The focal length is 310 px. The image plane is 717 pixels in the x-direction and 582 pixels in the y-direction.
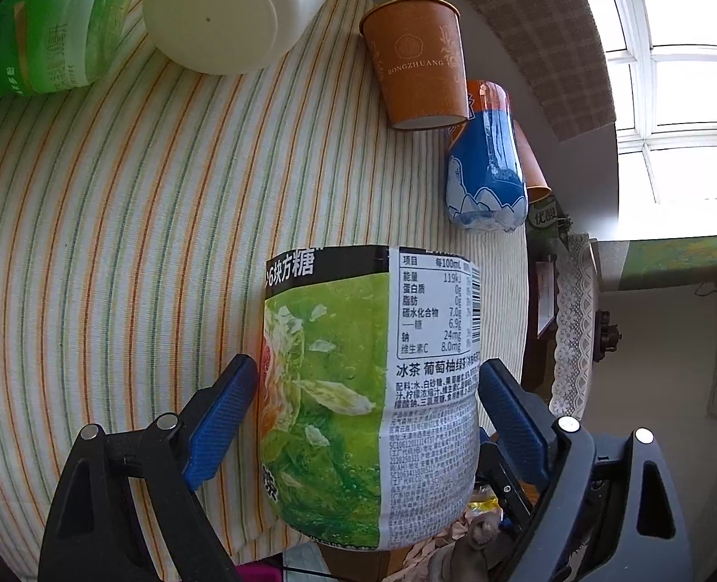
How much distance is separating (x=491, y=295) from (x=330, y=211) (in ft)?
0.710

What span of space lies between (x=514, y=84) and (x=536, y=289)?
48.9cm

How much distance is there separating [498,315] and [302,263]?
28.7cm

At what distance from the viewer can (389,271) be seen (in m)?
0.078

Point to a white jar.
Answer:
(225, 15)

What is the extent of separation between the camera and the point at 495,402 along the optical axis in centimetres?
9.2

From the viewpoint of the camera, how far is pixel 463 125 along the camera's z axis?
0.678 feet

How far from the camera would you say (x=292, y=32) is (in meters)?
0.078

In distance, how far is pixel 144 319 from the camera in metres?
0.090

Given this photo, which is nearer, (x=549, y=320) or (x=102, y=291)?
(x=102, y=291)

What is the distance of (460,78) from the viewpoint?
149mm

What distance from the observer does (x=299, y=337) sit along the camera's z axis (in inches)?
3.29

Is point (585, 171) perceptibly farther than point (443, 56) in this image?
Yes

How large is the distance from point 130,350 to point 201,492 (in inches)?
2.70

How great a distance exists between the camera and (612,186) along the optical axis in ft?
1.716

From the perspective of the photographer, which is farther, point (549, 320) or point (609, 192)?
point (549, 320)

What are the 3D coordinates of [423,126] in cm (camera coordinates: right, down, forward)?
(4.3, -11.1, 18.1)

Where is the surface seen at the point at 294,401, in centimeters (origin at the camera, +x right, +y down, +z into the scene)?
(-1.8, 3.2, 8.2)
